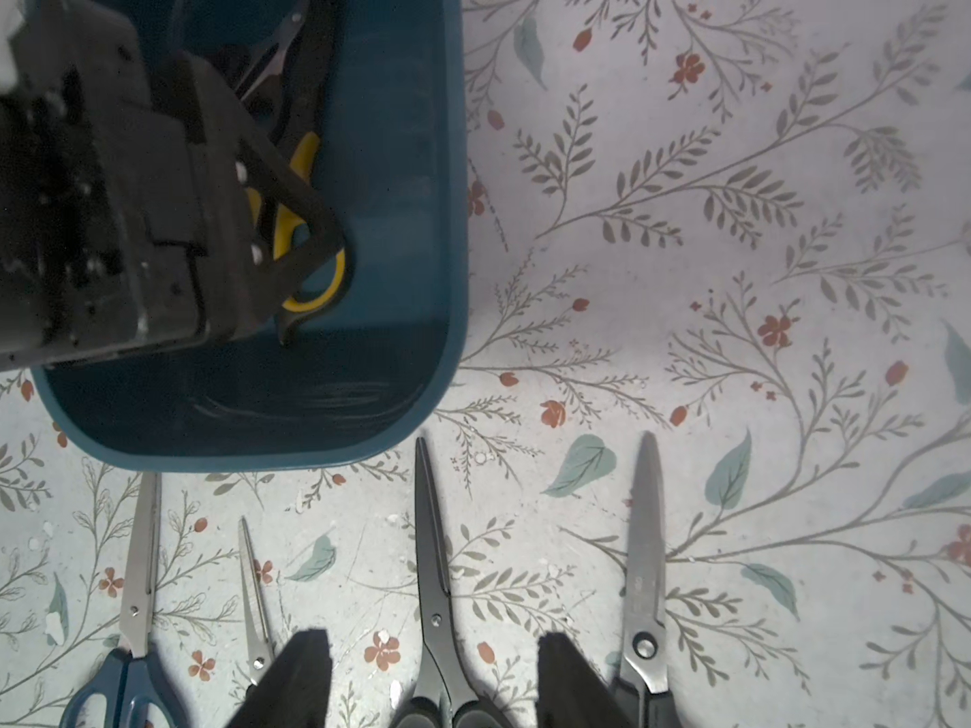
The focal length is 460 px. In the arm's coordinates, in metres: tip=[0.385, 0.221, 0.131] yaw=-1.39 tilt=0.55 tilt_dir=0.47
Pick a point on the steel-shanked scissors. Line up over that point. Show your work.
Steel-shanked scissors: at (131, 682)
Where the gripper would land: (472, 538)
Error right in the image: about -0.165 m
Error up in the image: about -0.070 m
Image right, in the arm's axes = (cos(yaw), sin(yaw)) = (cos(-1.39), sin(-1.39)) = (0.180, -0.984)
Image up, in the arm's axes = (-sin(yaw), cos(yaw)) = (0.984, 0.180)
Move = error right * image right + error up * image up = -0.165 * (0.180, -0.984) + (-0.070) * (0.984, 0.180) = (-0.099, 0.150) m
Target = tip + move = (0.385, 0.221) + (-0.099, 0.150) = (0.286, 0.371) m
Length of the move = sqrt((-0.099)^2 + 0.150^2) = 0.180 m
Lined up before moving (within 0.02 m)? 0.180 >= 0.02, so no
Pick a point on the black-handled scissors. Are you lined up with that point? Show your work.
Black-handled scissors: at (444, 699)
Where the gripper would land: (472, 538)
Error right in the image: about -0.011 m
Error up in the image: about -0.067 m
Image right, in the arm's axes = (cos(yaw), sin(yaw)) = (cos(-1.39), sin(-1.39)) = (0.180, -0.984)
Image up, in the arm's axes = (-sin(yaw), cos(yaw)) = (0.984, 0.180)
Move = error right * image right + error up * image up = -0.011 * (0.180, -0.984) + (-0.067) * (0.984, 0.180) = (-0.068, -0.001) m
Target = tip + move = (0.385, 0.221) + (-0.068, -0.001) = (0.317, 0.220) m
Length of the move = sqrt((-0.068)^2 + (-0.001)^2) = 0.068 m
Lined up (within 0.02 m)? 0.068 >= 0.02, so no
